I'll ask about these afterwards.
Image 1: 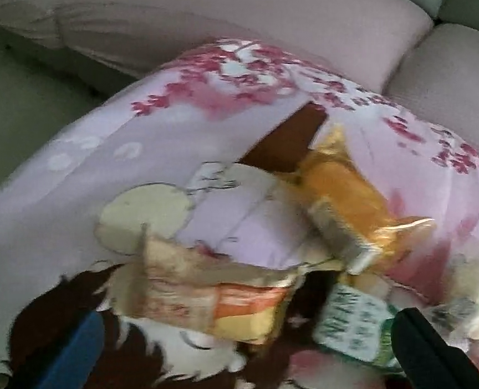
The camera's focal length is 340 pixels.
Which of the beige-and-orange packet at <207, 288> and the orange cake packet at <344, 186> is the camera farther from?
The orange cake packet.
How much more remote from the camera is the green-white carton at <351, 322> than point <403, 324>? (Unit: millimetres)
Around 90 millimeters.
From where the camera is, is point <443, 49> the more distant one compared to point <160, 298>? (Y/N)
Y.
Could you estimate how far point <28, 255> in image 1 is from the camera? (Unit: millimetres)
Around 214 millimeters.
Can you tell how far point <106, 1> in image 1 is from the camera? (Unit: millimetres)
Around 625 millimeters.
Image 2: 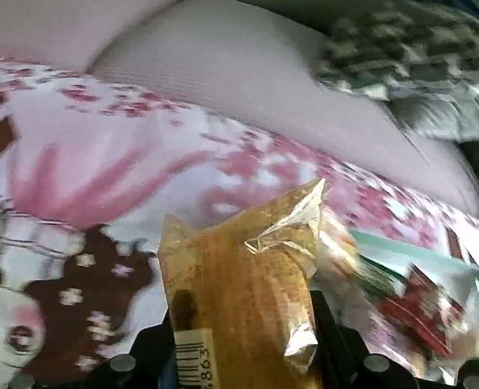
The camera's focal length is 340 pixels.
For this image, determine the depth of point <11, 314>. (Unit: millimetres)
Around 188 millimeters.
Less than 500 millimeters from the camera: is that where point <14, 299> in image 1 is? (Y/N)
Y.
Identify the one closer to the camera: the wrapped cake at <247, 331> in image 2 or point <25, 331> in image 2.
The wrapped cake at <247, 331> in image 2.
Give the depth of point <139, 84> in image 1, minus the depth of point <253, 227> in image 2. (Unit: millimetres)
221 millimeters.
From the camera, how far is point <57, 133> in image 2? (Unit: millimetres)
Around 298 millimeters.
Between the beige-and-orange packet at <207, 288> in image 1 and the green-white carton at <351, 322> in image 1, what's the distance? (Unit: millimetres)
Around 90 millimeters.
